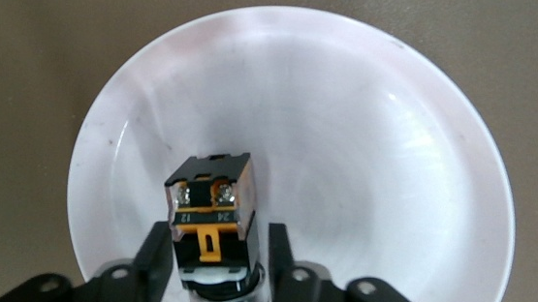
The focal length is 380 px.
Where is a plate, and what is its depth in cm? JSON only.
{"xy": [378, 166], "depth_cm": 15.7}
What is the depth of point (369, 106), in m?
0.152
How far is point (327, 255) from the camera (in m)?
0.170
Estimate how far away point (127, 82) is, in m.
0.159
